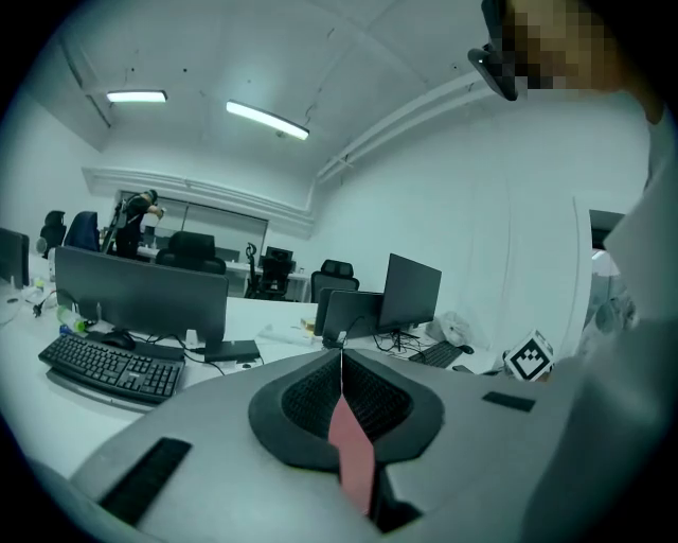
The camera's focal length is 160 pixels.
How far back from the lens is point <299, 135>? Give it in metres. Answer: 1.76 m.
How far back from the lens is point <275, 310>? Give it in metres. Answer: 0.98 m.
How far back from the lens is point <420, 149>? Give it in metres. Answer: 1.51 m.
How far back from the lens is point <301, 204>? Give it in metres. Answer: 3.31 m.
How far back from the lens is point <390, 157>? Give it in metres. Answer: 1.92 m.
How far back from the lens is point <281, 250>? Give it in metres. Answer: 2.76 m.
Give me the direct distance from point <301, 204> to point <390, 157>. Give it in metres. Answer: 2.09 m.
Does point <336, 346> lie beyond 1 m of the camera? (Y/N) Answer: N.
